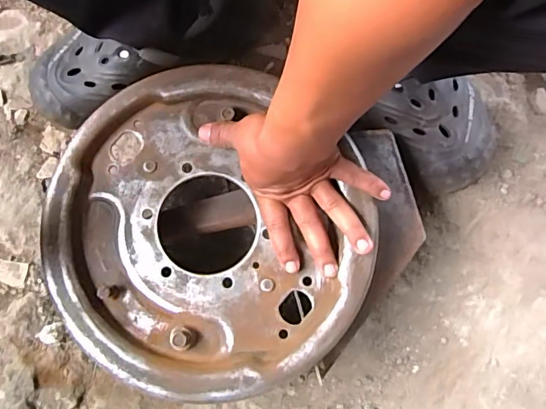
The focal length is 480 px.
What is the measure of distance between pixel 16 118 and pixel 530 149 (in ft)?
1.963

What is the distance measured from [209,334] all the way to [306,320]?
0.087m

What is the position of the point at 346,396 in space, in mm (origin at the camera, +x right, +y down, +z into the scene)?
(75, 197, 501)

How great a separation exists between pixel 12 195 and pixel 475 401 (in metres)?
0.544

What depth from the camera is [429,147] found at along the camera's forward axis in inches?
19.29

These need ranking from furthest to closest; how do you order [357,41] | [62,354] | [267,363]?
[62,354], [267,363], [357,41]

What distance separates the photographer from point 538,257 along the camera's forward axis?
53.3 centimetres

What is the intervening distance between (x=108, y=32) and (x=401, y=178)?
0.314 meters

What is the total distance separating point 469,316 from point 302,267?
0.714 ft

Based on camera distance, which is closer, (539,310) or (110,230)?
(110,230)

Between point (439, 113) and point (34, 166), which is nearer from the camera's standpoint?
point (439, 113)

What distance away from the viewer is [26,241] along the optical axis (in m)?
0.525

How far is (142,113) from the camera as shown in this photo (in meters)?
0.458

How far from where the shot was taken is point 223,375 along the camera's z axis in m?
0.410

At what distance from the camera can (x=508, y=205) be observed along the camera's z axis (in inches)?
21.31

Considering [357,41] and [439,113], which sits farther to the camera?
[439,113]

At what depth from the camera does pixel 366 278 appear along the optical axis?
42.1 centimetres

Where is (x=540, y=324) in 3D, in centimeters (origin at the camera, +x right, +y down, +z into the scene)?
(28.5, 12.8, 52.2)

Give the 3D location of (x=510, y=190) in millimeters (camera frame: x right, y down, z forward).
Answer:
(266, -16, 543)

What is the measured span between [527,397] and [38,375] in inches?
19.92

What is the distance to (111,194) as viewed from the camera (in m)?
0.450

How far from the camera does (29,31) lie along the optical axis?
22.27 inches

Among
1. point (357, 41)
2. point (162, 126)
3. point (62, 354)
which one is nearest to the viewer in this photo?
point (357, 41)
